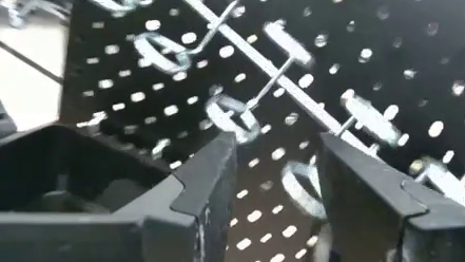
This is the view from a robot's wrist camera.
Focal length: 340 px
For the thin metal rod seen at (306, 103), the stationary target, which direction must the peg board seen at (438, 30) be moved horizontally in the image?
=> left
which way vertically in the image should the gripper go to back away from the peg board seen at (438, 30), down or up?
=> down
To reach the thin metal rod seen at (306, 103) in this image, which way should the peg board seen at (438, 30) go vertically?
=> down
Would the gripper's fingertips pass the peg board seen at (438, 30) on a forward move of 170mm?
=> yep
